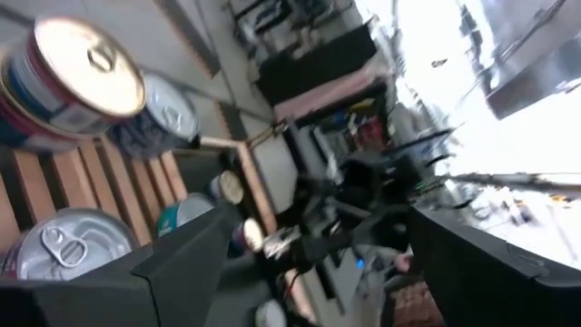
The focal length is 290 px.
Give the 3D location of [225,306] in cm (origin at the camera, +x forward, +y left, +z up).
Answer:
(60.8, 14.0, -29.2)

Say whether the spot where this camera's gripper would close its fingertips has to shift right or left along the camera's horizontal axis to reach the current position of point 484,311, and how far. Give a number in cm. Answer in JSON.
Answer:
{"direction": "right", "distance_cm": 3.6}

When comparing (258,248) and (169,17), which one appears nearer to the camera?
(258,248)

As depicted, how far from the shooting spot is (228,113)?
9.792 ft

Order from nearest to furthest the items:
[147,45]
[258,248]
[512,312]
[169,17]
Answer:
[512,312] → [258,248] → [147,45] → [169,17]

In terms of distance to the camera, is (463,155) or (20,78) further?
(463,155)

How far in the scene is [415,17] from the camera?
393.9 cm

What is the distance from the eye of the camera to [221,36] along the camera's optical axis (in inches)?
144.42

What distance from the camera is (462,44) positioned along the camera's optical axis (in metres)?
3.776

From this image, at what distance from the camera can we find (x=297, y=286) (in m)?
0.927

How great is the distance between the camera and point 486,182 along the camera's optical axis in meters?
3.777

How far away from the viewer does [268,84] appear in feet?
12.789

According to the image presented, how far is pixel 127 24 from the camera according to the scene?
6.865ft

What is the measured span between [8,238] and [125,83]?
140 millimetres

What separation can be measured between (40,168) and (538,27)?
4.421 m

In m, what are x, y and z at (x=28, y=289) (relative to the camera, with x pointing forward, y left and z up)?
(0.034, 0.031, -0.014)

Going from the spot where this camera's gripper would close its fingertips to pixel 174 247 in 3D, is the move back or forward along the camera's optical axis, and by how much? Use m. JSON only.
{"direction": "back", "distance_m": 0.039}

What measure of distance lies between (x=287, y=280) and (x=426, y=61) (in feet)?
13.383

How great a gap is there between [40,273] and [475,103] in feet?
15.146

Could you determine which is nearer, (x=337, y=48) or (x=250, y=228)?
(x=250, y=228)

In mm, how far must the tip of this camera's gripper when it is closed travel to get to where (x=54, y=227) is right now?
191

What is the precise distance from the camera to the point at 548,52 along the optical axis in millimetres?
3137

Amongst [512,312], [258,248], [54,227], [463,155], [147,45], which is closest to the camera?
[512,312]

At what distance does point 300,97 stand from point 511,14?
2.631 meters

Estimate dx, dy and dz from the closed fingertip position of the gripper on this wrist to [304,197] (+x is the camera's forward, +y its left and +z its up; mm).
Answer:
(346, -8, -29)

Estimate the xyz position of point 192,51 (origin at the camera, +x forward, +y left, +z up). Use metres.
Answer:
(2.837, 0.971, 1.114)

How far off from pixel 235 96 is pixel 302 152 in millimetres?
2381
